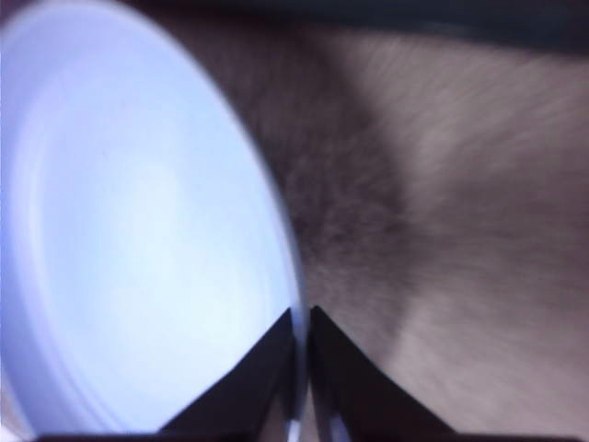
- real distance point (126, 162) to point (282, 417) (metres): 0.113
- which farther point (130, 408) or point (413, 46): point (130, 408)
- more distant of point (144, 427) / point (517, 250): point (144, 427)
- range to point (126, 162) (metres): 0.158
